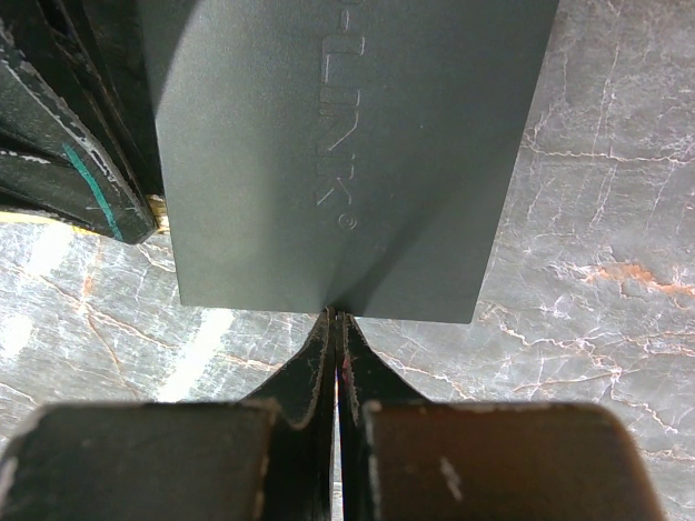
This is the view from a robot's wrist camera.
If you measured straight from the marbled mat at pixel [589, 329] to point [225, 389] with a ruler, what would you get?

16.4 centimetres

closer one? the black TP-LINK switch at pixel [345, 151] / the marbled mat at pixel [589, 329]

the black TP-LINK switch

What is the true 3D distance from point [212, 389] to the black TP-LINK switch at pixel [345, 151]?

13.8 centimetres

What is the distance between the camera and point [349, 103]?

11.3 centimetres

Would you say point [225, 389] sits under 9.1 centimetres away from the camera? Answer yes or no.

no

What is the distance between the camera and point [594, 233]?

16.0 centimetres

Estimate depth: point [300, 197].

12.6 centimetres

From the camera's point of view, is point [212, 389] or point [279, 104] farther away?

point [212, 389]

